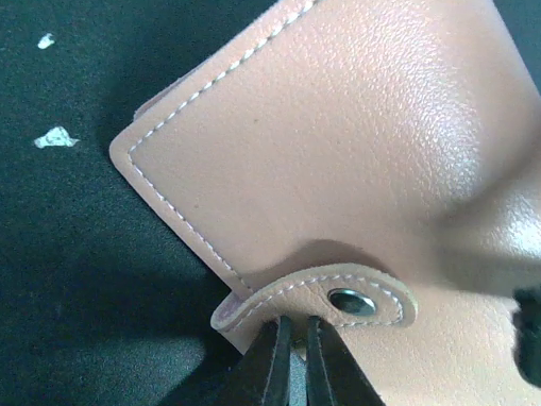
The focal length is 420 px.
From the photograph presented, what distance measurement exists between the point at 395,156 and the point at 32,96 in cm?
6.6

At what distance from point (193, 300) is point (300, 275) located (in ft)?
0.081

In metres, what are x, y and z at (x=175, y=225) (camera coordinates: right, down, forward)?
(-0.019, 0.005, 0.087)

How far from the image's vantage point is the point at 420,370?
93mm

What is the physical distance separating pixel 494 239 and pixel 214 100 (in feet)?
0.181

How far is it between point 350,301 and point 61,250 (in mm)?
56

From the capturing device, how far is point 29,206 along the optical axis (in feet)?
0.255

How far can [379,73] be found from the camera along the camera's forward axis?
2.51 inches

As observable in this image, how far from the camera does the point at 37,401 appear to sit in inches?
3.07

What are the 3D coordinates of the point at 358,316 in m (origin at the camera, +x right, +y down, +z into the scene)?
(0.018, 0.023, 0.086)

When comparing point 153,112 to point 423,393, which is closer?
point 153,112

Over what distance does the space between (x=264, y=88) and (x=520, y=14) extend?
0.436 ft

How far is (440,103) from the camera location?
0.064 m

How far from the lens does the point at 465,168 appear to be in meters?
0.067

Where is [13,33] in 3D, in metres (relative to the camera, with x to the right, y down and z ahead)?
(-0.046, -0.030, 0.077)

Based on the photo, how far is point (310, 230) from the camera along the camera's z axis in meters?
0.081

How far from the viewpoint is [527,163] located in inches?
2.55

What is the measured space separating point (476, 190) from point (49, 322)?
80 millimetres

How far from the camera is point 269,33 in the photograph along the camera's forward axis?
65 mm

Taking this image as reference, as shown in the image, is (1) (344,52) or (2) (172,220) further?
(2) (172,220)

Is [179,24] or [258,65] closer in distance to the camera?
[258,65]
